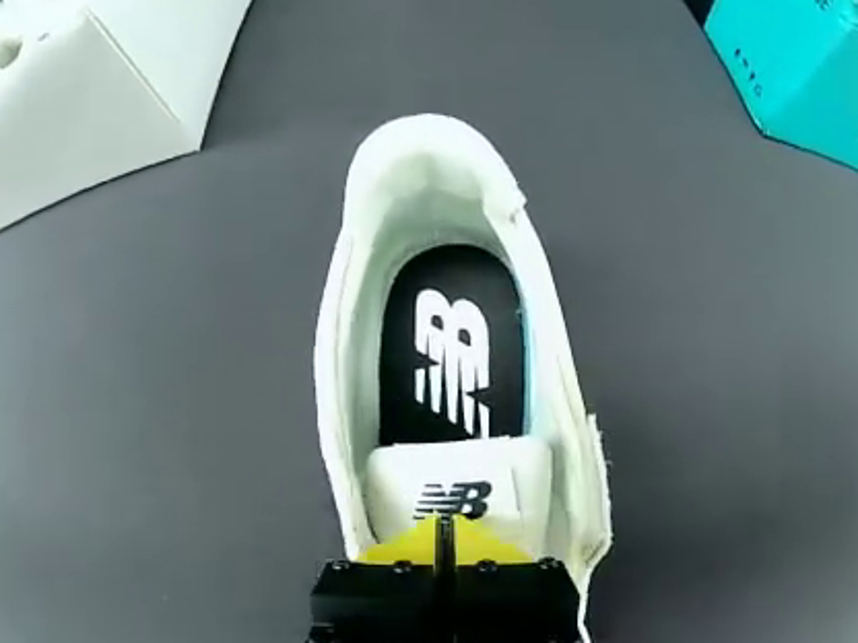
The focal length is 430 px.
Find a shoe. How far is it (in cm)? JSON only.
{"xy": [450, 413], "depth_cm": 16.7}
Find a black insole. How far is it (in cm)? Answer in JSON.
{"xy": [450, 336], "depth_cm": 17.0}
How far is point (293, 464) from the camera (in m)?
0.205
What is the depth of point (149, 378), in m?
0.212
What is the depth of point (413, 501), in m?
0.118
